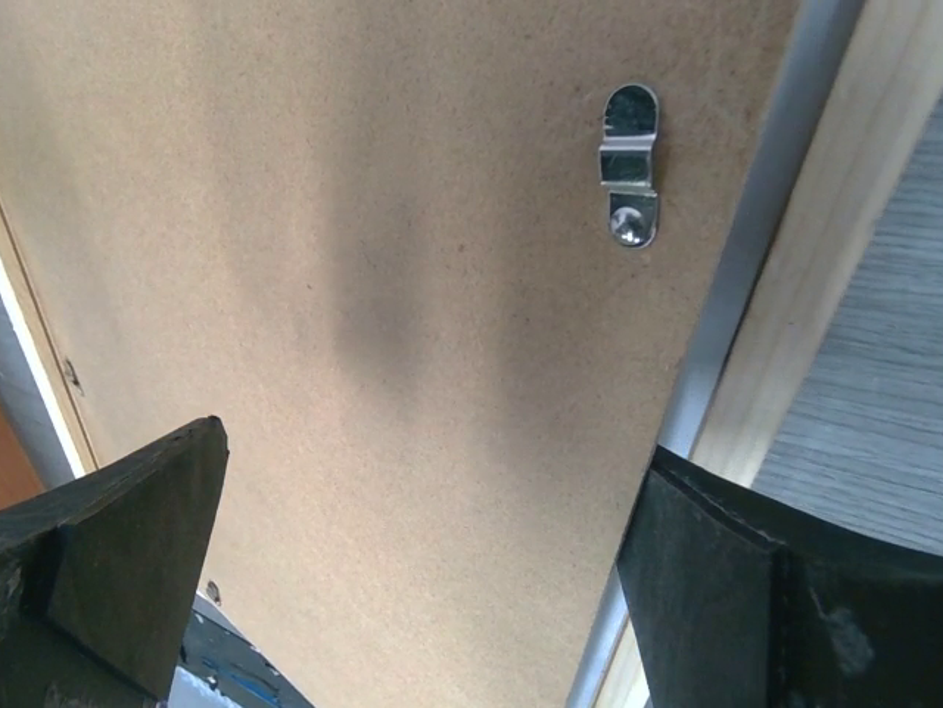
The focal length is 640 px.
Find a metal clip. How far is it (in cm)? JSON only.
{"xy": [622, 161], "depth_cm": 11.7}
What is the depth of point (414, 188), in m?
0.148
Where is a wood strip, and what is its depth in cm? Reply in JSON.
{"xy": [908, 43], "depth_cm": 10.3}
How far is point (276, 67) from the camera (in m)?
0.156
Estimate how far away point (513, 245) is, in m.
0.139
